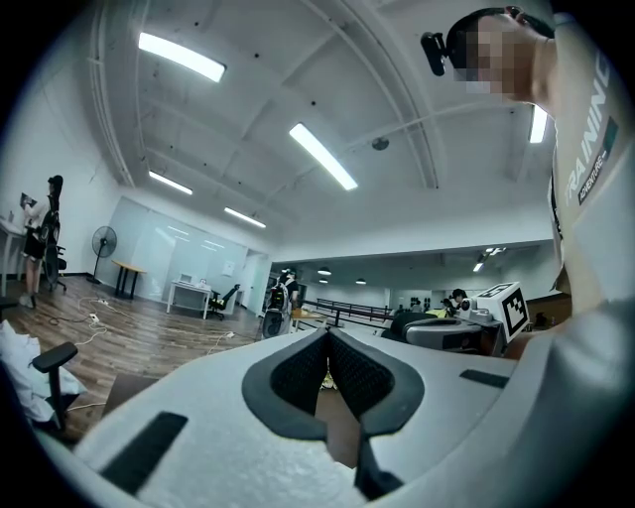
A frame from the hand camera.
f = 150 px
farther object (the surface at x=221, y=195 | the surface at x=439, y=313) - the surface at x=221, y=195
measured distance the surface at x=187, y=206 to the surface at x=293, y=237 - 11.9 feet
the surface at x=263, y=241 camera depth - 17.9 feet
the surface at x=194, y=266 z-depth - 12.0 feet
